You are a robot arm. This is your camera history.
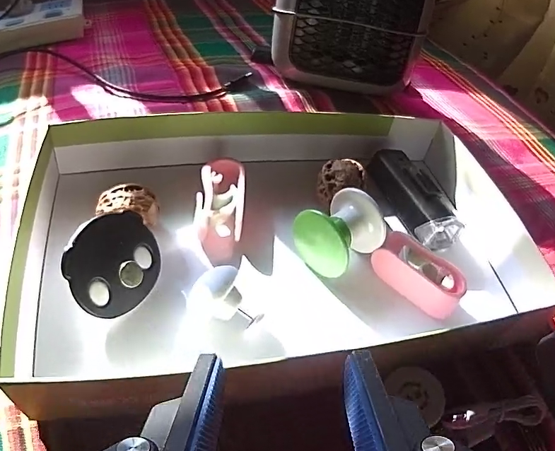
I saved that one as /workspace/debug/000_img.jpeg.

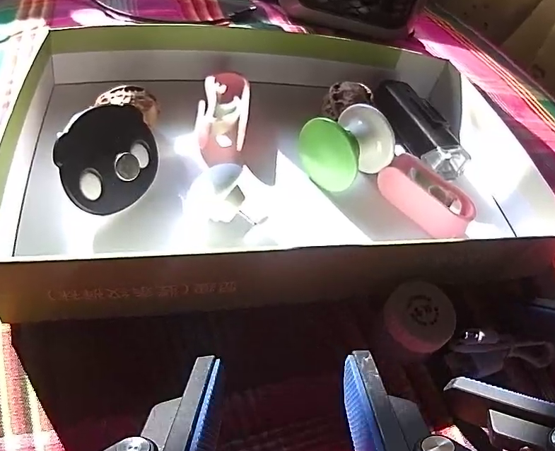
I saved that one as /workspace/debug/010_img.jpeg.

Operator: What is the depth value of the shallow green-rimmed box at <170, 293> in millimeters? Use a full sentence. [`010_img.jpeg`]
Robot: The camera sees the shallow green-rimmed box at <170, 293> at a depth of 130mm.
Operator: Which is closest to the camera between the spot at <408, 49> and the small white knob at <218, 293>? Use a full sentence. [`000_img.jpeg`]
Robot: In the comparison between the spot at <408, 49> and the small white knob at <218, 293>, the closer to the camera is the small white knob at <218, 293>.
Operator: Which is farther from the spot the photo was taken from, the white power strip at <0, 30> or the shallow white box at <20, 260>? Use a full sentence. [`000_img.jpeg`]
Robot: Out of the white power strip at <0, 30> and the shallow white box at <20, 260>, the one further from the camera is the white power strip.
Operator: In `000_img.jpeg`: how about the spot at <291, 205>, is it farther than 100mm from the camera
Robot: yes
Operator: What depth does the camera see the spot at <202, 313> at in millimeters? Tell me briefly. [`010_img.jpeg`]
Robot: The camera is separated from the spot at <202, 313> by 145mm.
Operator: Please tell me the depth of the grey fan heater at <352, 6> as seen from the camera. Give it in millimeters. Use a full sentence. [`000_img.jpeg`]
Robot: The grey fan heater at <352, 6> is at a depth of 289mm.
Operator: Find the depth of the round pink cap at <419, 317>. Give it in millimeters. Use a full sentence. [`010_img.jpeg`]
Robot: The depth at the round pink cap at <419, 317> is 145mm.
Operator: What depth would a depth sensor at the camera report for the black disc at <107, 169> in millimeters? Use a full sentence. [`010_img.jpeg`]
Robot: Measured from the camera, the black disc at <107, 169> is 152mm away.
